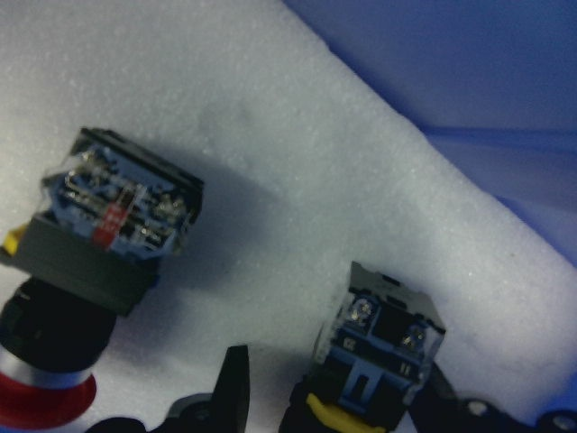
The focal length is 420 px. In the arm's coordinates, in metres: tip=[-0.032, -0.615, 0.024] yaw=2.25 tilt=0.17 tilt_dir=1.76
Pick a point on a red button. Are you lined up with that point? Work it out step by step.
Red button: at (45, 402)
Going straight down, the gripper lands at: (323, 368)
Offset right in the image: about -0.085 m
Offset up in the image: about 0.017 m, ignoring height (the point only appears below the landing spot because of the viewpoint)
Image right, in the arm's axes = (cos(yaw), sin(yaw)) = (cos(2.25), sin(2.25)) = (-0.628, 0.778)
Image up, in the arm's axes = (-sin(yaw), cos(yaw)) = (-0.778, -0.628)
Move = offset right * image right + offset up * image up = -0.085 * (-0.628, 0.778) + 0.017 * (-0.778, -0.628) = (0.040, -0.077) m
Goal = tip + move = (-0.032, -0.615) + (0.040, -0.077) = (0.008, -0.692) m
Distance to move = sqrt(0.040^2 + (-0.077)^2) = 0.087 m
Lined up (within 0.02 m)? 0.087 >= 0.02, so no
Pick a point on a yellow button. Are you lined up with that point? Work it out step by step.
Yellow button: at (375, 361)
Going straight down, the gripper lands at: (323, 368)
Offset right in the image: about 0.008 m
Offset up in the image: about 0.022 m
Image right, in the arm's axes = (cos(yaw), sin(yaw)) = (cos(2.25), sin(2.25)) = (-0.628, 0.778)
Image up, in the arm's axes = (-sin(yaw), cos(yaw)) = (-0.778, -0.628)
Move = offset right * image right + offset up * image up = 0.008 * (-0.628, 0.778) + 0.022 * (-0.778, -0.628) = (-0.022, -0.008) m
Goal = tip + move = (-0.032, -0.615) + (-0.022, -0.008) = (-0.054, -0.623) m
Distance to move = sqrt((-0.022)^2 + (-0.008)^2) = 0.023 m
Lined up (within 0.02 m)? 0.023 >= 0.02, so no
